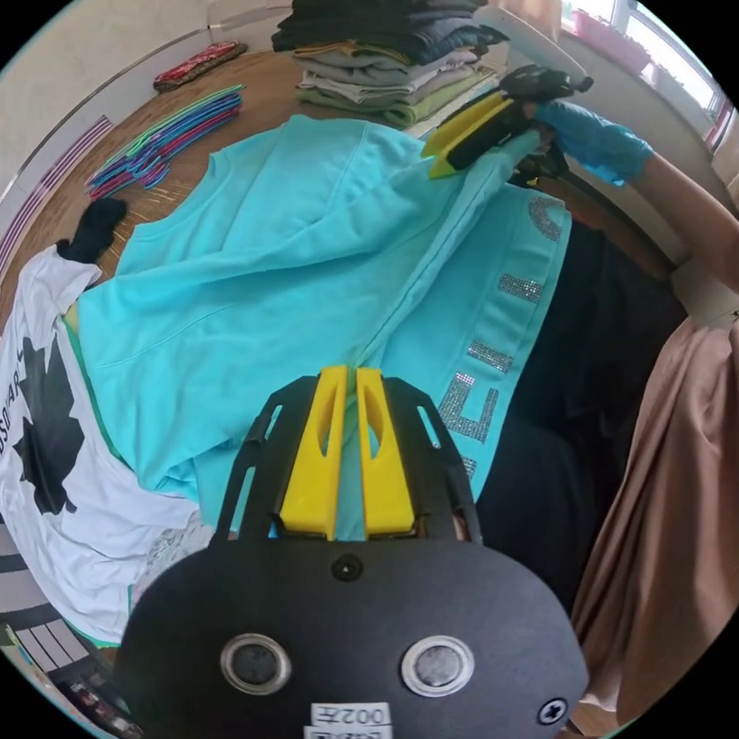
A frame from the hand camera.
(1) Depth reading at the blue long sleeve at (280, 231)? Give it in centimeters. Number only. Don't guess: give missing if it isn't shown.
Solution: 26.4
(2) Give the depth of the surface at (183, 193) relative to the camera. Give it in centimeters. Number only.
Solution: 32.5
